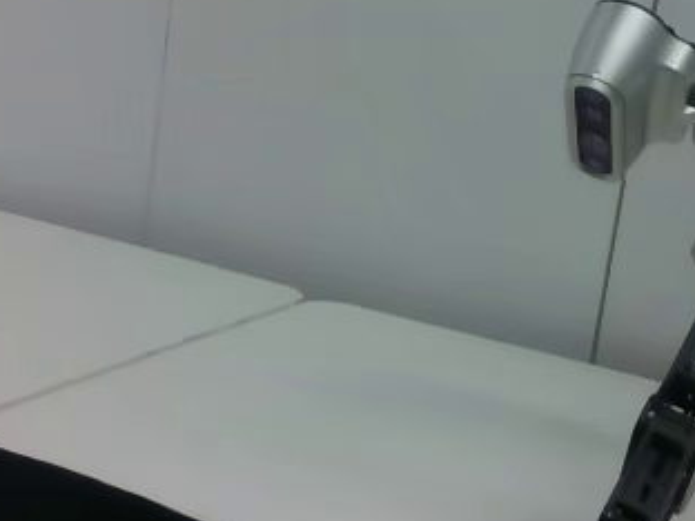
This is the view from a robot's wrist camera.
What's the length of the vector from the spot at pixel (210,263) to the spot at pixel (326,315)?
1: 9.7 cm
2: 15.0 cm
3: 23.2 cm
2
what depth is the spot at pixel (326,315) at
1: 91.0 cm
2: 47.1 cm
1
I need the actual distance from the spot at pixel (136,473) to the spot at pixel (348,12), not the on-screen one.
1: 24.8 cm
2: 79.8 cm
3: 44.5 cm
3
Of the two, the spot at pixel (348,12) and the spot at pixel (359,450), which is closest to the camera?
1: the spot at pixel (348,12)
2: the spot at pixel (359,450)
2
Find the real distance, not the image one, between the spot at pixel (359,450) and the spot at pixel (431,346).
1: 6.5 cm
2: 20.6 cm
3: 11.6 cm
2
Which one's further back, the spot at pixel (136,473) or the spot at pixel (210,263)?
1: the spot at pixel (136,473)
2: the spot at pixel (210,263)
2
